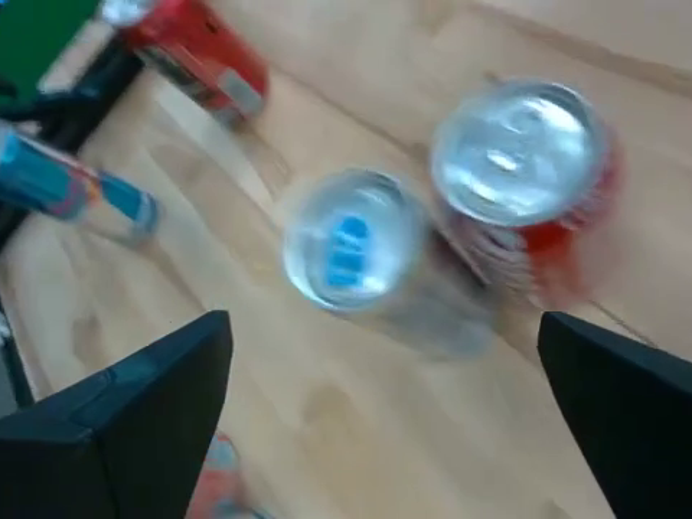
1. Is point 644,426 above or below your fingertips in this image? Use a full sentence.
In the image, point 644,426 is below the fingertips.
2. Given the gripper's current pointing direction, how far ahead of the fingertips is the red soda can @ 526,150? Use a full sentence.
The gripper's remaining advance to be level with the red soda can @ 526,150 is 2.4in.
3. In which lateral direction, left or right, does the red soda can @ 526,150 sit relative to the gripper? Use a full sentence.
From the hand's current position, the red soda can @ 526,150 is to the right.
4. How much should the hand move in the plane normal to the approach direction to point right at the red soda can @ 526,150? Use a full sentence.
To line the gripper up with the red soda can @ 526,150 in its own frame, it should move 1.8in right and 1.3in up.
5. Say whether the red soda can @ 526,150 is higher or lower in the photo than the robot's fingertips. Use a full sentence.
In the photo, the red soda can @ 526,150 appears higher than the robot's fingertips.
